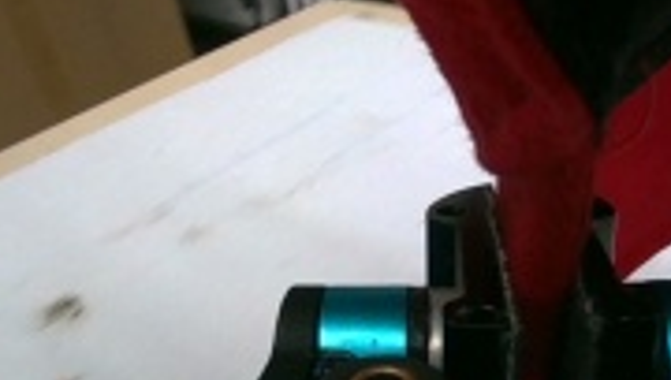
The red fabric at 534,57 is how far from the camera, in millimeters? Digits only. 72
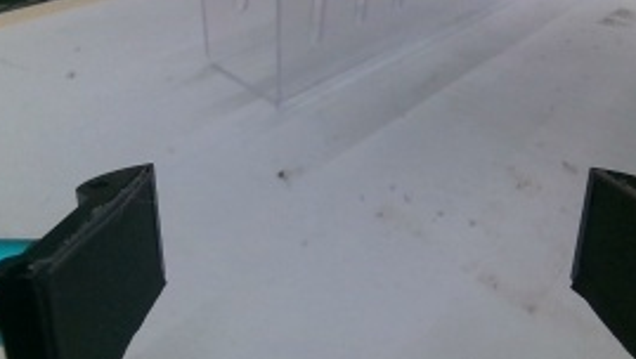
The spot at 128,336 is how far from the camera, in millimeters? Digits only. 83
